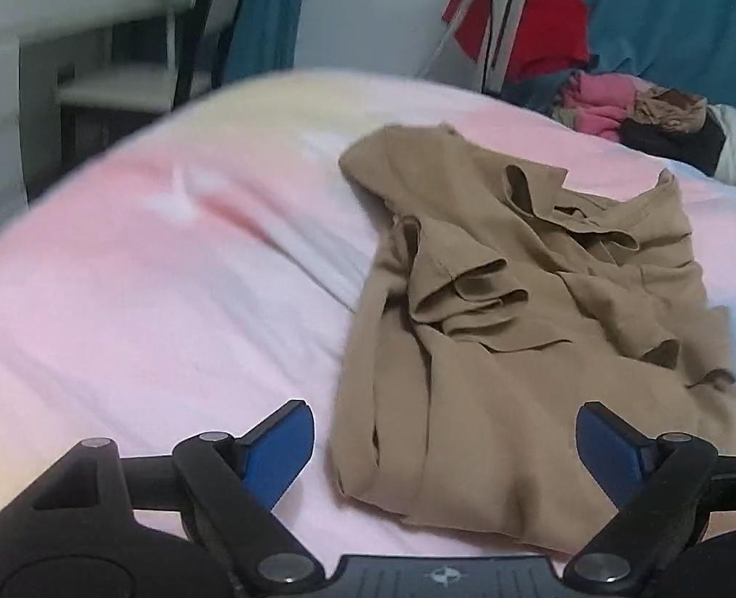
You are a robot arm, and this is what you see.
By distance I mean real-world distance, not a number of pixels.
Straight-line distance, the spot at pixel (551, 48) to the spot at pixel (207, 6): 89 centimetres.
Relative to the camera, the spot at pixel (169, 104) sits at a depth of 127 centimetres.
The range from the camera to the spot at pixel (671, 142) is 121 centimetres.
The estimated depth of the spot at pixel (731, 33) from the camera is 128 centimetres.
